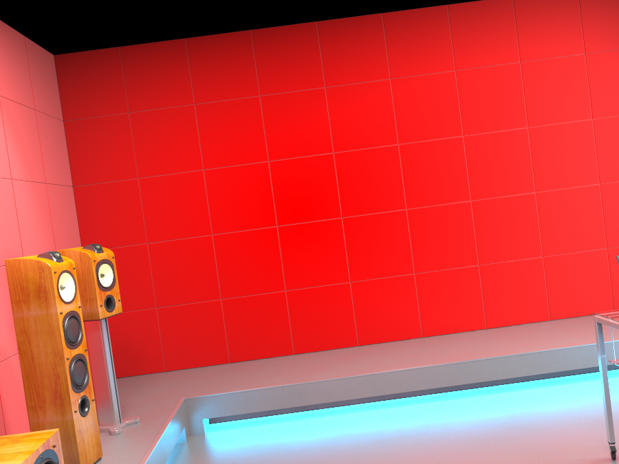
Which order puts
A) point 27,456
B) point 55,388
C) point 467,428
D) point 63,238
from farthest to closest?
1. point 63,238
2. point 467,428
3. point 55,388
4. point 27,456

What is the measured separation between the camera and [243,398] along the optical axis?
12.8ft

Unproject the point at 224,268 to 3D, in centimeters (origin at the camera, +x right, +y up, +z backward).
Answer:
(-65, -28, -466)

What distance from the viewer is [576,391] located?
3.82 metres

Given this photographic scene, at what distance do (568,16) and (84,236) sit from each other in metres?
4.04

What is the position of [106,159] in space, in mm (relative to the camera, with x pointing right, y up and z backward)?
(-1537, 553, -4618)

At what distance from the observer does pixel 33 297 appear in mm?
2801

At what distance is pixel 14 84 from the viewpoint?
3.83 meters

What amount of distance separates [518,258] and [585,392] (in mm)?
1231

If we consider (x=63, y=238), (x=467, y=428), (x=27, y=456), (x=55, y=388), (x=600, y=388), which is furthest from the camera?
(x=63, y=238)

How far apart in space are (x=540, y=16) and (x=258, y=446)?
12.2ft

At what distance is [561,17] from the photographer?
15.3 ft

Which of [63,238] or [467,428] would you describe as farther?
[63,238]

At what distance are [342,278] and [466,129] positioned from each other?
148cm

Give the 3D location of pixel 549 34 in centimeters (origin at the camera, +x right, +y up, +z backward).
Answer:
(183, 151, -467)

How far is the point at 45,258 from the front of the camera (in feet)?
9.36

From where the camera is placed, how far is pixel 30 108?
404 centimetres

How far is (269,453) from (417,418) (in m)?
0.93

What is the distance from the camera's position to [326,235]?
467 cm

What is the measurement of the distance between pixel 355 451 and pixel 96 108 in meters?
3.10

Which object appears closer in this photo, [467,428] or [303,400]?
[467,428]

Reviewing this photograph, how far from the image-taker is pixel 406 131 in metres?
4.67

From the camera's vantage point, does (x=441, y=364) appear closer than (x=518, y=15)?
Yes
